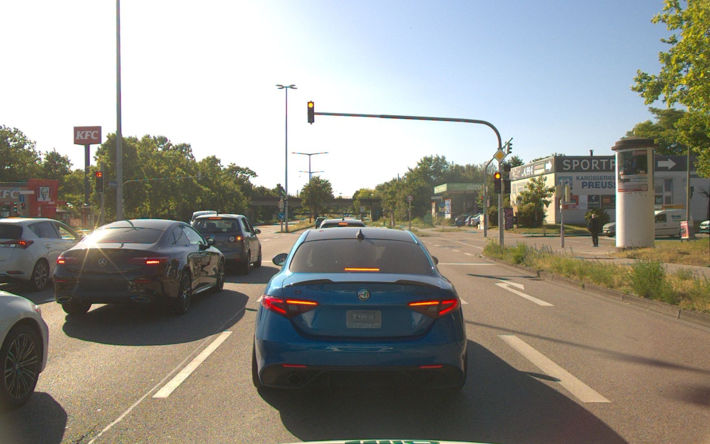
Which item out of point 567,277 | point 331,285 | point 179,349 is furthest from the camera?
point 567,277

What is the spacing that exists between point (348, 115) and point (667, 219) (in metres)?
25.6

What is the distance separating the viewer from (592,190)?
5566 centimetres

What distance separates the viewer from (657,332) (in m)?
8.49

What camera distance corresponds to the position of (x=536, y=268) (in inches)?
694

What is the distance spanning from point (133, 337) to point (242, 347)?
1.57 metres

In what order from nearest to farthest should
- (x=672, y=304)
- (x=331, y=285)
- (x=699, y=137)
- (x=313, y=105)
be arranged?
1. (x=331, y=285)
2. (x=672, y=304)
3. (x=699, y=137)
4. (x=313, y=105)

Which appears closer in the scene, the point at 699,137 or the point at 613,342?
the point at 613,342

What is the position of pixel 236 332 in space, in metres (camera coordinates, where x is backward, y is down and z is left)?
(-7.92, 1.45, 1.65)

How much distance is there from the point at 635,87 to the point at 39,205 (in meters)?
71.2

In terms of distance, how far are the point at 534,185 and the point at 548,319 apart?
152 ft

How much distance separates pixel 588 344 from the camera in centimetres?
755

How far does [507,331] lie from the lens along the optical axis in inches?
329

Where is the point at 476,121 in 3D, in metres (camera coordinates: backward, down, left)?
(-24.81, -3.85, -4.80)

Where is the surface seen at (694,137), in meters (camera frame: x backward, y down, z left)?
(-17.58, -2.26, -9.82)

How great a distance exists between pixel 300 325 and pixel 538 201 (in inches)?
1995

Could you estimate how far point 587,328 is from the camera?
873cm

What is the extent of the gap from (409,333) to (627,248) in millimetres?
18924

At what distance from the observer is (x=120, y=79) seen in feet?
83.6

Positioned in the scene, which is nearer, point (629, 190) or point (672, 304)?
point (672, 304)

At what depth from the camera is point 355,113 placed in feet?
81.1

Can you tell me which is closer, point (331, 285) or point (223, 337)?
point (331, 285)

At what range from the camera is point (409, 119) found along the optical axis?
80.4ft
